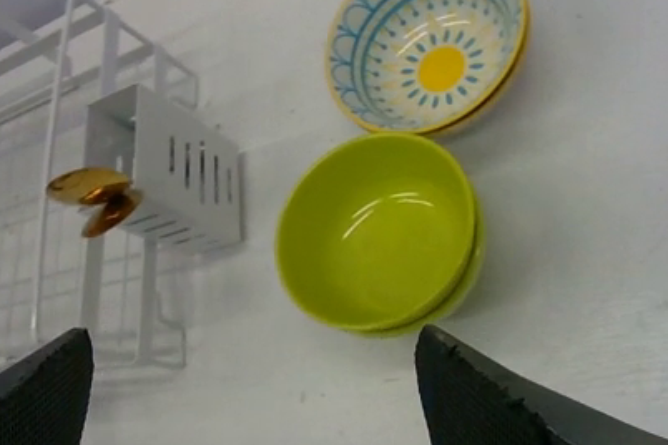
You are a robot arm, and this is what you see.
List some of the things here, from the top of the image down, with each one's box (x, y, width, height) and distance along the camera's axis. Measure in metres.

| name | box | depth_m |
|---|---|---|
| white utensil holder | [85, 85, 158, 167] | 0.446 |
| green bowl | [276, 133, 199, 197] | 0.401 |

